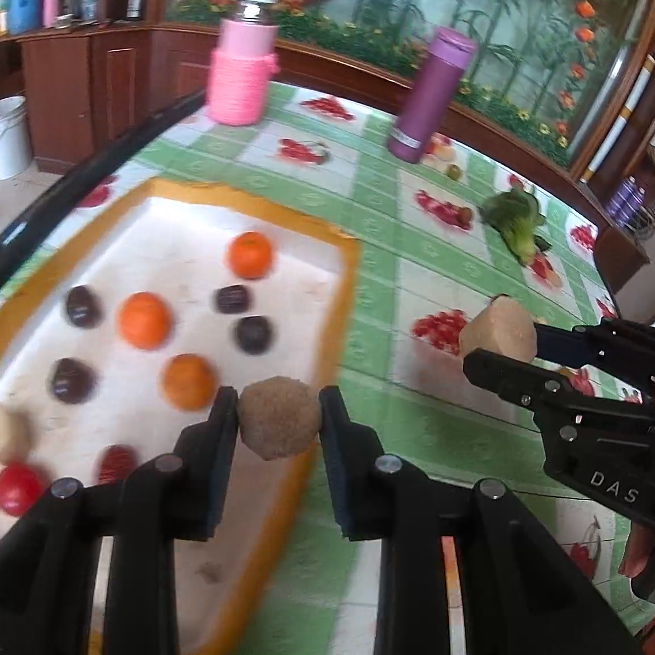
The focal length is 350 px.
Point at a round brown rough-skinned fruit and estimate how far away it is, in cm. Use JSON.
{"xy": [279, 424], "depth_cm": 10.7}
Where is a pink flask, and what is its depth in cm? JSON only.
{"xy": [242, 67], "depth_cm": 34.6}
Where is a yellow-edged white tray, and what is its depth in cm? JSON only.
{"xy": [350, 278], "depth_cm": 22.8}
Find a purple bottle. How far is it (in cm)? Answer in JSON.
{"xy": [430, 96], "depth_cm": 38.6}
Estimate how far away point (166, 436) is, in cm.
18.0
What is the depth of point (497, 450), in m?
0.217
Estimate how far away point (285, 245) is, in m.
0.277
